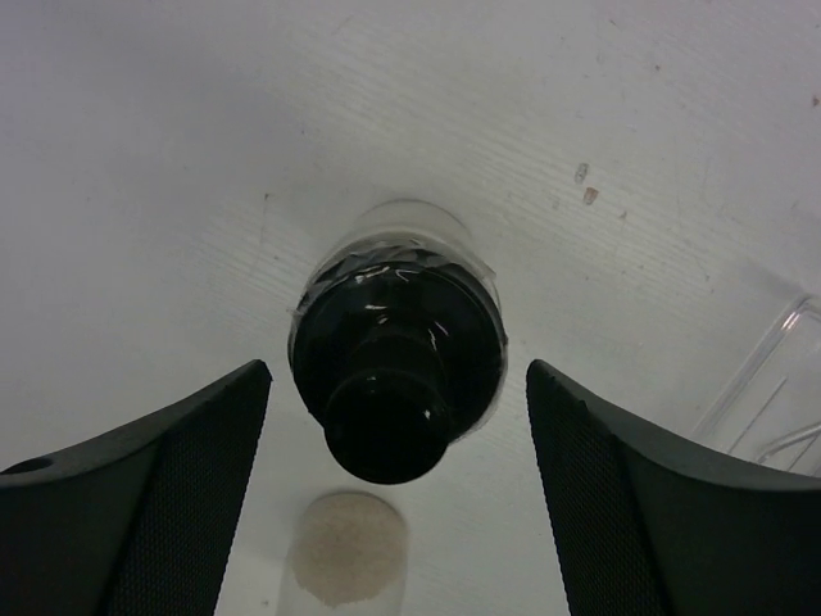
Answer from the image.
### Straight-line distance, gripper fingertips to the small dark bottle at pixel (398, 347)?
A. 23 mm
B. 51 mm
B

